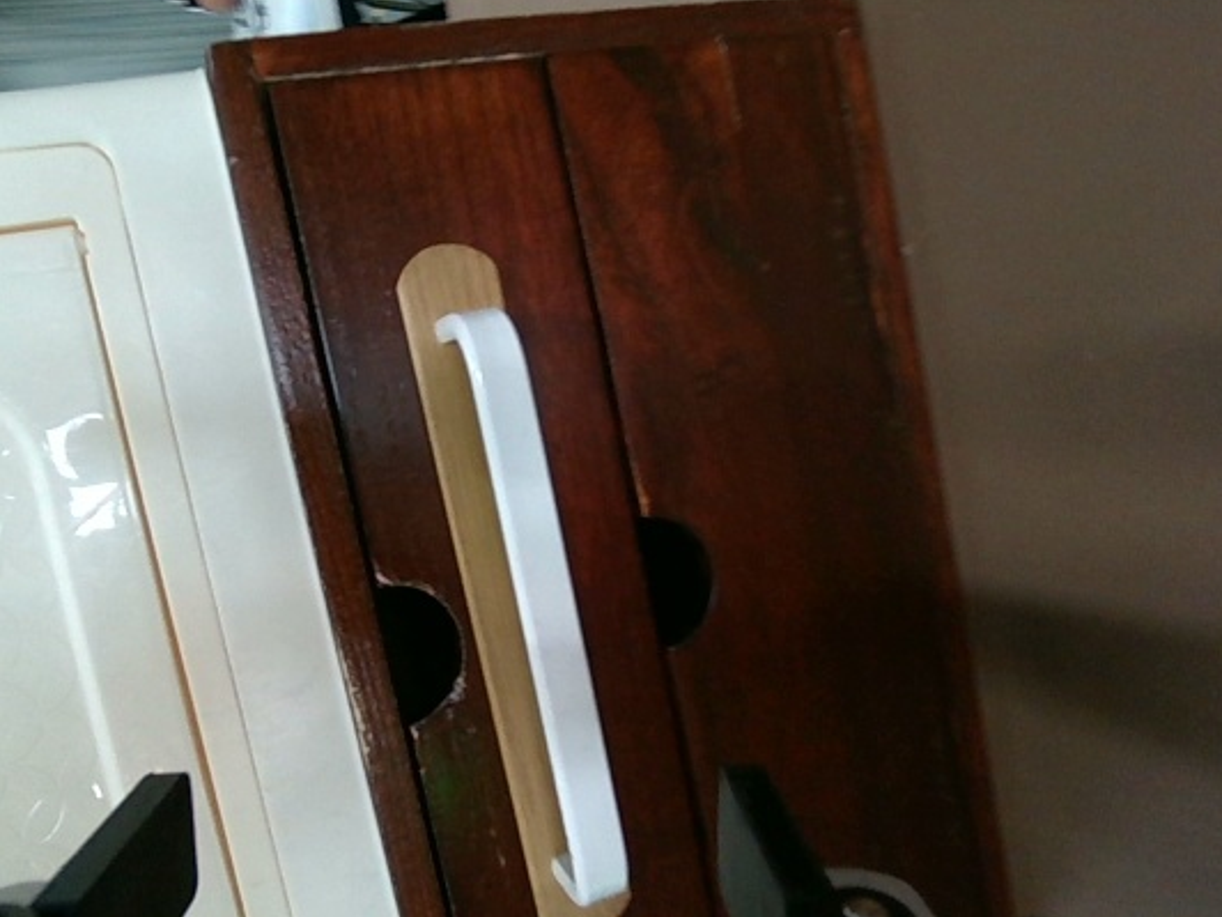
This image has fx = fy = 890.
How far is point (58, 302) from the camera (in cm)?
22.8
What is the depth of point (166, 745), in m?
0.238
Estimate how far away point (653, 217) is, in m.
0.268
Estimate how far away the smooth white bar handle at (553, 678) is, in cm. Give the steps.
Real size ≈ 16.0 cm
Edge pixels: (473, 314), (602, 899)
Apparent size = √((602 - 473)² + (899 - 314)²) = 599 px
Distance from the camera = focal length · real size / apparent size = 890 · 16.0 / 599 = 23.8 cm
